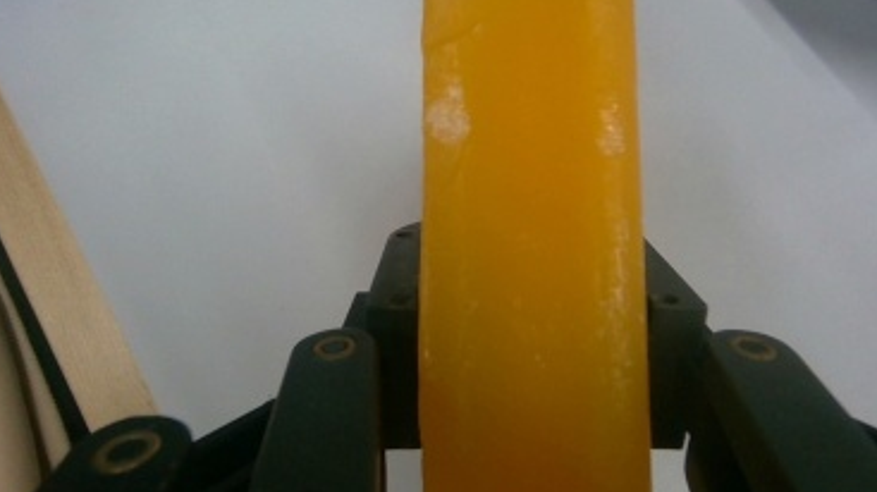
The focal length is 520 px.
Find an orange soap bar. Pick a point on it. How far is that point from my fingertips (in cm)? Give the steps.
Where the fingertips would meet: pixel (508, 264), depth ≈ 11.2 cm
Orange soap bar: pixel (534, 328), depth ≈ 7.0 cm
Forward = object depth − fingertip depth = 7.0 − 11.2 = -4.2 cm
Right of the fingertips ≈ 0.0 cm
Down from the fingertips ≈ 0.6 cm
Straight-line distance = √(forward² + right² + down²) = √((-4.2)² + 0.0² + 0.6²) = 4.2 cm
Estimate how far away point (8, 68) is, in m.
0.181
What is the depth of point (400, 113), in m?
0.179
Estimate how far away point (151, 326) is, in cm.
16.5
